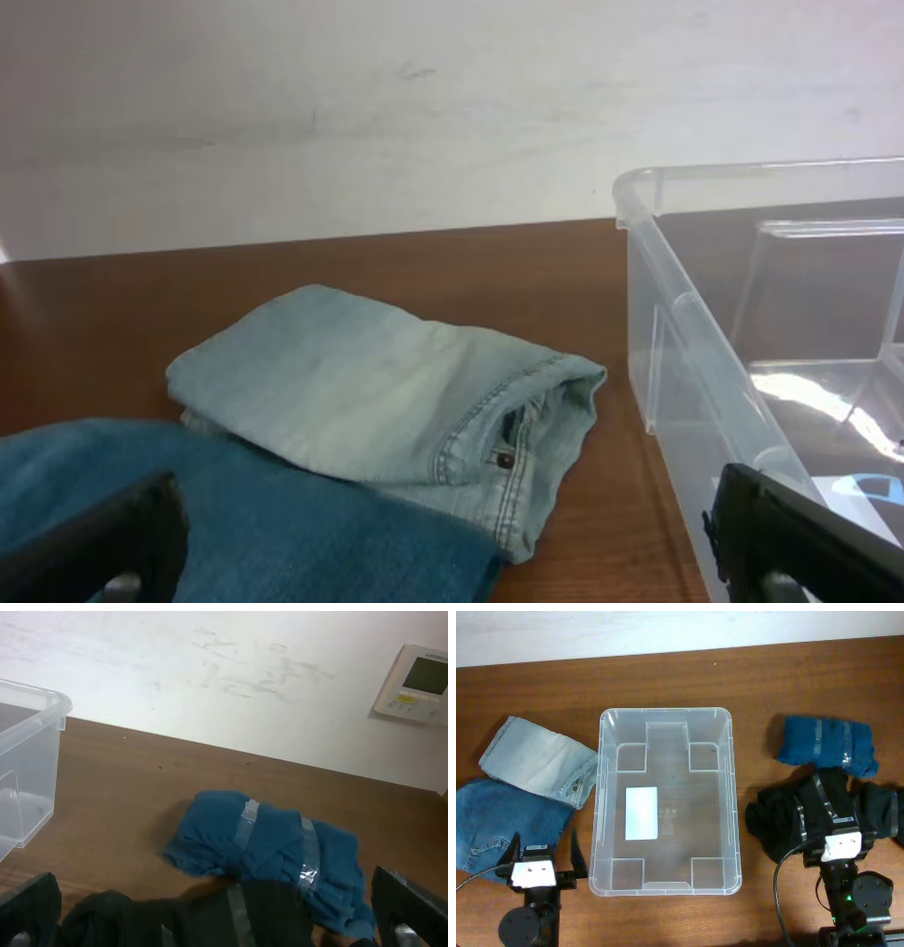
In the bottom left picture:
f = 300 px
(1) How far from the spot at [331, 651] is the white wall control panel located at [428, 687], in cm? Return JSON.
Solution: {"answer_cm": 19.4}
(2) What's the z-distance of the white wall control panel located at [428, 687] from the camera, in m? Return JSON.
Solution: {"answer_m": 0.570}
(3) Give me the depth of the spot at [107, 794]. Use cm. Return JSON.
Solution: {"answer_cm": 40.2}
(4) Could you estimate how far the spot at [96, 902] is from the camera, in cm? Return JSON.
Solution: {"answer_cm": 19.4}
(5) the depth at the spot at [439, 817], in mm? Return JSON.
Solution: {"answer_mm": 593}
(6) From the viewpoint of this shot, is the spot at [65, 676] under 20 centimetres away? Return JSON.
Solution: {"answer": false}
